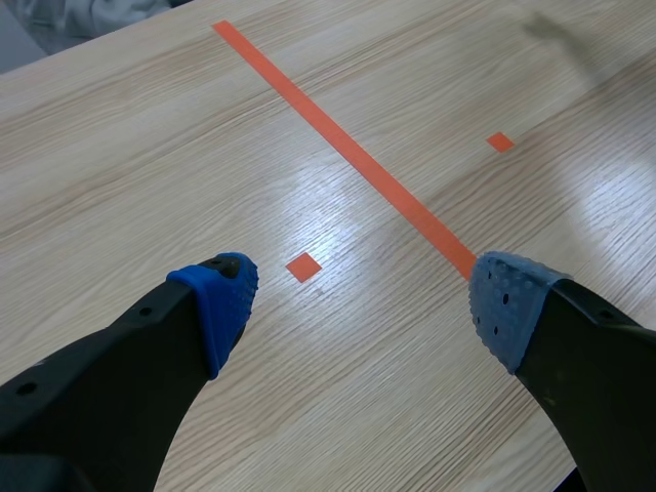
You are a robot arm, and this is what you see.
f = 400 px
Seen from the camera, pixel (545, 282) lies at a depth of 9 centimeters.
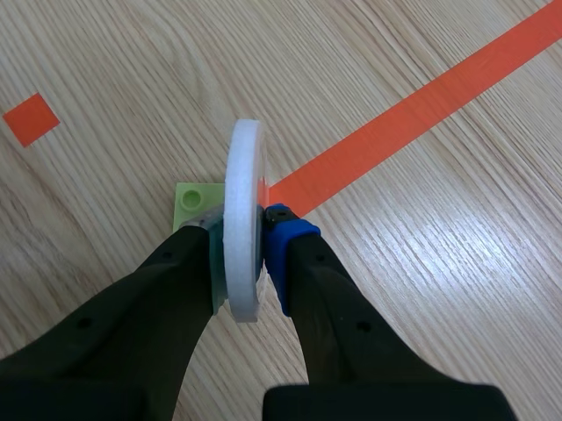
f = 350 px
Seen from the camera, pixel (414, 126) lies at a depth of 18 centimeters.
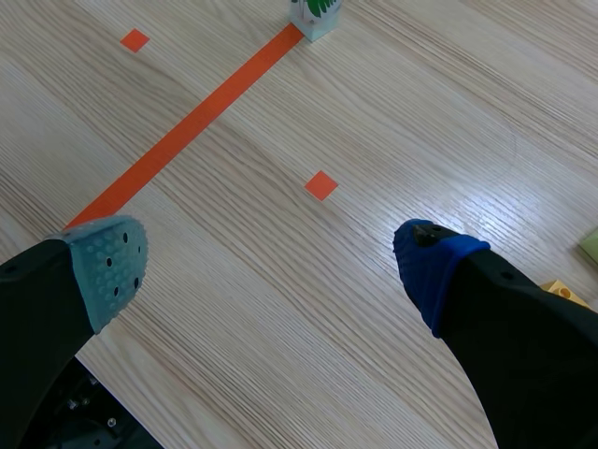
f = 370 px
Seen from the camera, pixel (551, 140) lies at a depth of 32 centimeters.
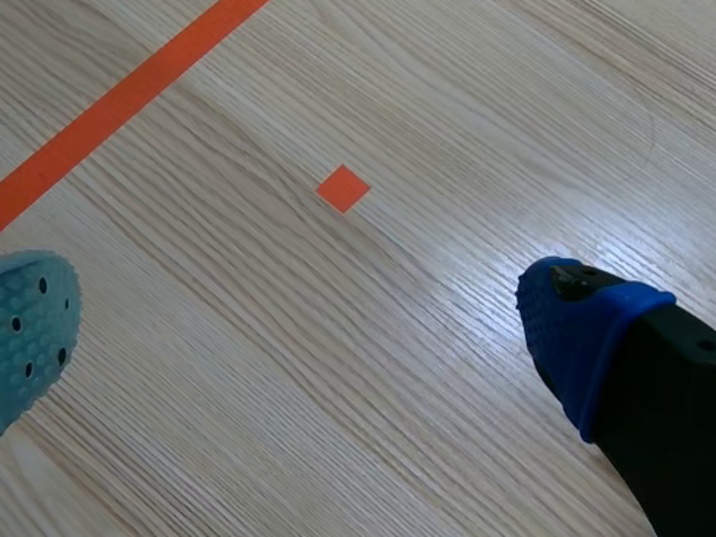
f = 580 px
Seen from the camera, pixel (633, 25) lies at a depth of 34 centimeters.
